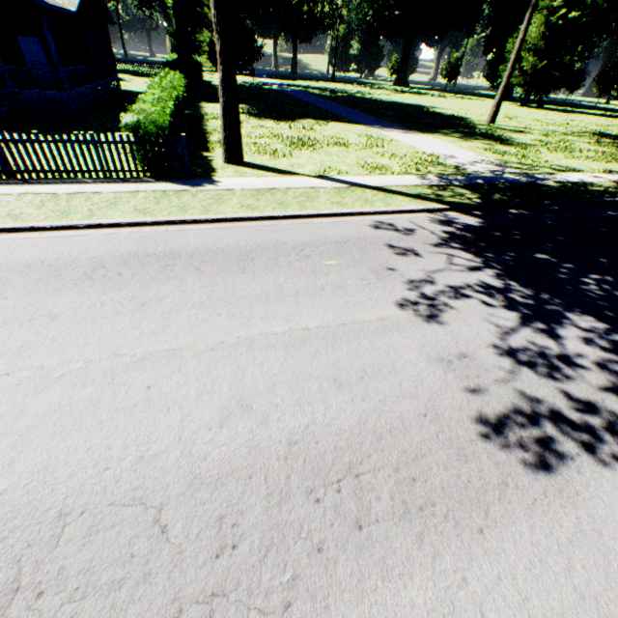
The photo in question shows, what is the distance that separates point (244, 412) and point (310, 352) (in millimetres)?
1318

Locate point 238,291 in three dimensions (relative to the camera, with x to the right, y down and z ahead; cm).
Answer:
(-131, -33, 571)

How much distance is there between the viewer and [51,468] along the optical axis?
10.3 ft

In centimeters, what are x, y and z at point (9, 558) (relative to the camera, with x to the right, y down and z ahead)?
(-250, 208, 258)

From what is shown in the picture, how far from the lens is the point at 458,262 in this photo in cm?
721

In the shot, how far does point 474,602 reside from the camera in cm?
258

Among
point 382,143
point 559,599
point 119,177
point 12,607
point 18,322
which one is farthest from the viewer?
point 382,143

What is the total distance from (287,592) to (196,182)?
33.6 ft

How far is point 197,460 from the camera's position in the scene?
3303 millimetres

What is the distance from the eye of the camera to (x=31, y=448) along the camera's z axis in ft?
10.7

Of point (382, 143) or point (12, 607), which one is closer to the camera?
point (12, 607)

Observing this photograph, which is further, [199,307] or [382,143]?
[382,143]

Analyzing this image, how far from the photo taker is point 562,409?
13.7ft

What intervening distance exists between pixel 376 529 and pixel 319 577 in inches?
25.9

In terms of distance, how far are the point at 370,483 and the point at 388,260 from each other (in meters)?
4.95

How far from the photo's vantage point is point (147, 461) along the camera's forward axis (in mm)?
3258

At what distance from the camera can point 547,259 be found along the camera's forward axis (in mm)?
7656

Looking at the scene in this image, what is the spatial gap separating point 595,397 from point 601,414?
0.31 metres

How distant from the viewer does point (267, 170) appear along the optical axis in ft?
38.7

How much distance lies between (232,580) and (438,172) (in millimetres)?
14979

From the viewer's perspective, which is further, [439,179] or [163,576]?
[439,179]

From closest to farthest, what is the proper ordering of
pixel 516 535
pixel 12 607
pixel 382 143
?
pixel 12 607
pixel 516 535
pixel 382 143

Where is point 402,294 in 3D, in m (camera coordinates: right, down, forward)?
(1.82, -0.29, 6.03)
